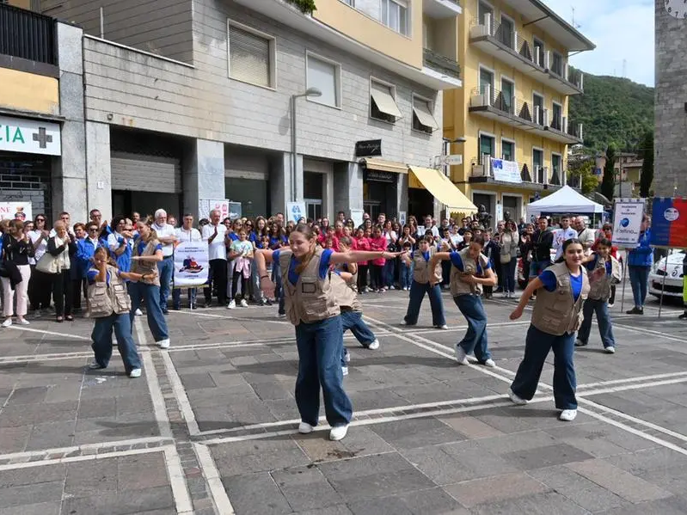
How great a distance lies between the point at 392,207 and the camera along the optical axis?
2359 centimetres

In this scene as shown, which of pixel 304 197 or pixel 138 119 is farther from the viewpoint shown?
pixel 304 197

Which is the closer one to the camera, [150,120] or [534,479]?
[534,479]

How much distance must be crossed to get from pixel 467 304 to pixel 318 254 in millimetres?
3183

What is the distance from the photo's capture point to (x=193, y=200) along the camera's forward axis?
15.8 m

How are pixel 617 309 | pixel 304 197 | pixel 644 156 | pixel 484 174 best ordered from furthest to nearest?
1. pixel 644 156
2. pixel 484 174
3. pixel 304 197
4. pixel 617 309

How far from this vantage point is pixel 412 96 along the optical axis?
2375 cm

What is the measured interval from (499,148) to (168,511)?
30384 mm

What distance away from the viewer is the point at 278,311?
11.6 meters

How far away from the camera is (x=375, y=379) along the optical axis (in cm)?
669

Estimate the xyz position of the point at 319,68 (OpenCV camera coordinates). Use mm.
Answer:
(-770, -6054, 19309)

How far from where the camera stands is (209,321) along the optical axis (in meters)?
10.5

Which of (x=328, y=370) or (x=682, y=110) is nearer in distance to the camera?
(x=328, y=370)

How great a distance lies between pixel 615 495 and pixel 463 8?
27457mm

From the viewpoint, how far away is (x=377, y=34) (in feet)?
67.8

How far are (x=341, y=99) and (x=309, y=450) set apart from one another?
16.8 meters

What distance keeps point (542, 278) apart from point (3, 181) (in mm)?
11203

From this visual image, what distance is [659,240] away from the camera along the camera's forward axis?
11.4m

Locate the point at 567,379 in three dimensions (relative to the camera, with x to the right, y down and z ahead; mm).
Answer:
(2028, 1103, 5422)

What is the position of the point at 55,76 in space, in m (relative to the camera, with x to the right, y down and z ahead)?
(-6.03, -3.78, 12.71)

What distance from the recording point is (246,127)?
16.9m

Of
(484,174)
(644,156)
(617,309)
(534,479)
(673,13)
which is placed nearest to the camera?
(534,479)

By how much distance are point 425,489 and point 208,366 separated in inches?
154
